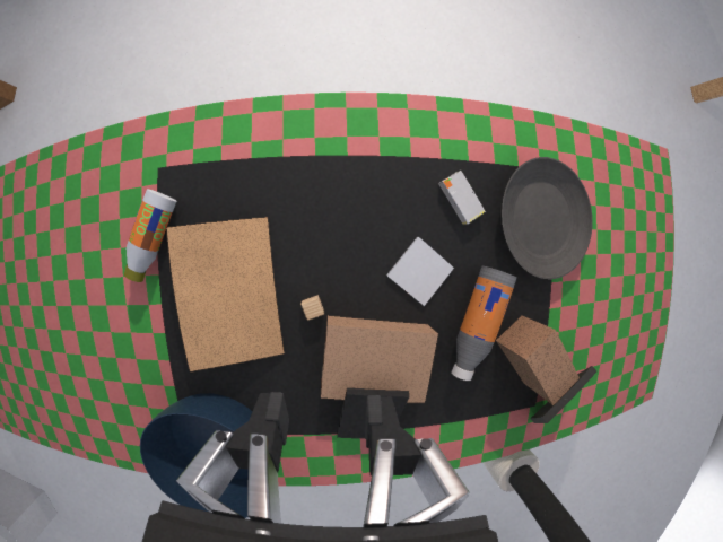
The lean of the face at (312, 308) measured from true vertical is 89°.
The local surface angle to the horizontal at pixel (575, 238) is 29°.
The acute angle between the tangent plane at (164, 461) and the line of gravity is 10°.
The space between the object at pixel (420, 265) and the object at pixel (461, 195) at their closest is 0.055 m.
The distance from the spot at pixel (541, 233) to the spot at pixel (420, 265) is 0.203 m.
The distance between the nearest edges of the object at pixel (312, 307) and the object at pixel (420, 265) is 0.092 m.
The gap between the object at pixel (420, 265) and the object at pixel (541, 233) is 0.082 m.
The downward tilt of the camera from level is 82°.
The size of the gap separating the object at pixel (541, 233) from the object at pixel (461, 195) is 0.023 m.
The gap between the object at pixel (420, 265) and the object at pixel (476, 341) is 0.036 m.
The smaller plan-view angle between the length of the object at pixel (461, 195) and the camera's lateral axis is 57°.
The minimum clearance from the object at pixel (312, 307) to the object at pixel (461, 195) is 0.214 m.
